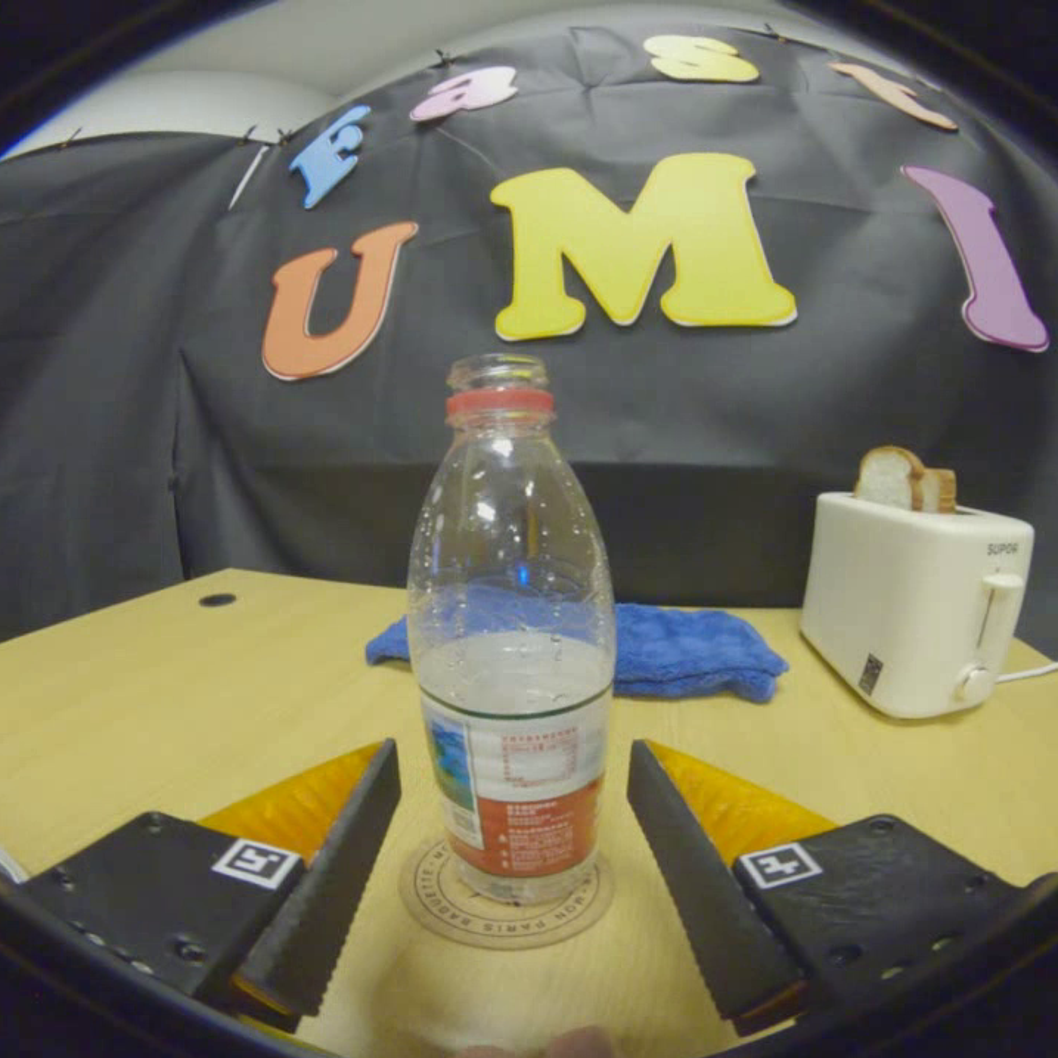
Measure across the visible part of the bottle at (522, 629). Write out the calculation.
Physical span ~ 5.6 cm
Endpoints: (408, 629), (614, 629)
Span in the image = 614 - 408 = 206 px
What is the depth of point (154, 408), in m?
0.740
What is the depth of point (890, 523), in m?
0.264
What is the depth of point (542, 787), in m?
0.120
